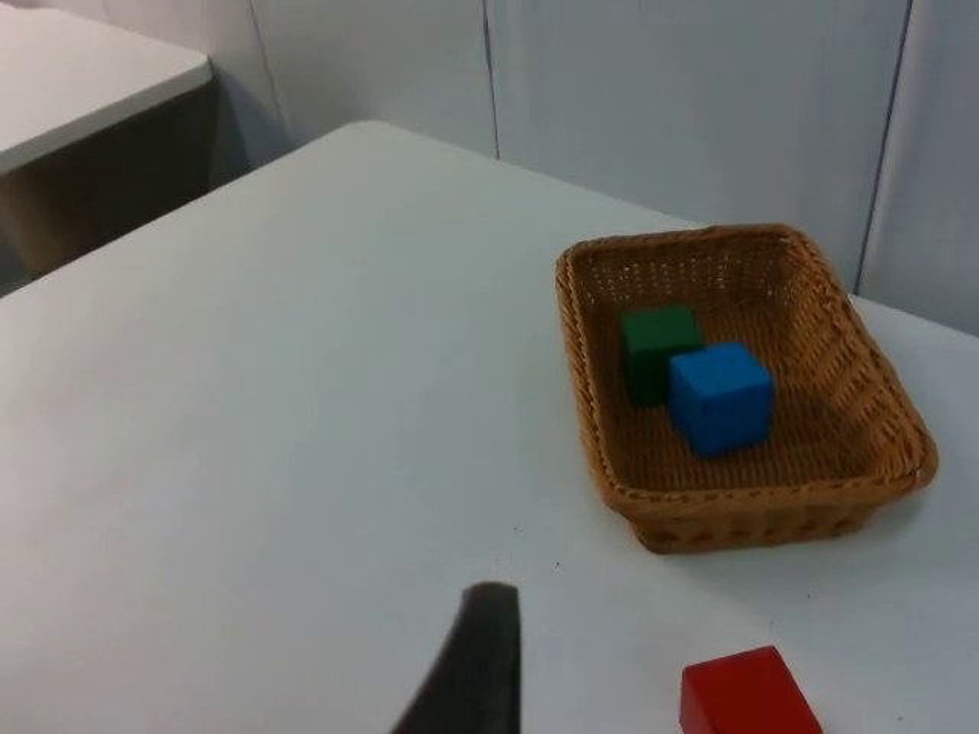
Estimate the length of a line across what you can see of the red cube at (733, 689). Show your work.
Physical size ≈ 5.4 cm
Opposite edges: (681, 689), (799, 689)
Size in pixels = 799 - 681 = 118 px
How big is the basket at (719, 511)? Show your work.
Physical size ≈ 19.8 cm
Opposite edges: (578, 410), (887, 359)
Size in pixels = sqrt((887 - 578)^2 + (410 - 359)^2) = 313 px
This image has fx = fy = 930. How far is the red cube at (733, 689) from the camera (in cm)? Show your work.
Distance = focal length * physical size / size in pixels = 930 * 5.4 / 118 = 42.6 cm
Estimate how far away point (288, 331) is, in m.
0.795
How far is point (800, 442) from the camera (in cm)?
62.4
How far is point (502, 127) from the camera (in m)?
0.966
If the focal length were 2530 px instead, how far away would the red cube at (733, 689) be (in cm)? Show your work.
Distance = focal length * physical size / size in pixels = 2530 * 5.4 / 118 = 115.8 cm
